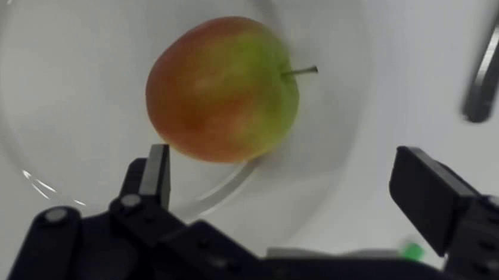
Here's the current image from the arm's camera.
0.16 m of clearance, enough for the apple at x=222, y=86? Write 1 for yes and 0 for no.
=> 1
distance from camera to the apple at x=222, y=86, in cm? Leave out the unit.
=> 18.0
